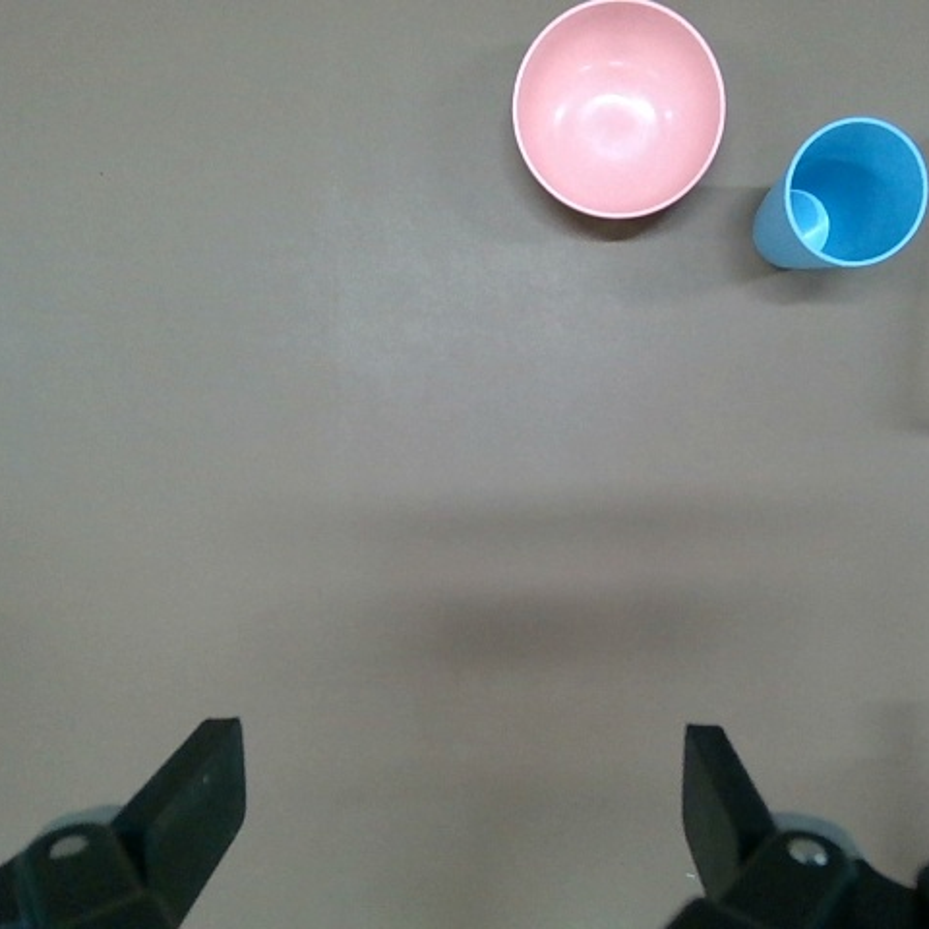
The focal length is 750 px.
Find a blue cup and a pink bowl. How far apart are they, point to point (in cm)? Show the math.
Blue cup: at (848, 202), depth ≈ 49.8 cm
Pink bowl: at (620, 91), depth ≈ 50.8 cm
Gap across the image ≈ 17.1 cm
Depth gap = 50.8 - 49.8 = 1.0 cm
Total distance = √(gap across the image² + depth gap²) = √(17.1² + 1.0²) = 17.1 cm
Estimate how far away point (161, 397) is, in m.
0.55
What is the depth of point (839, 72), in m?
0.52
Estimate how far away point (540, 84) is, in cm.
49.2
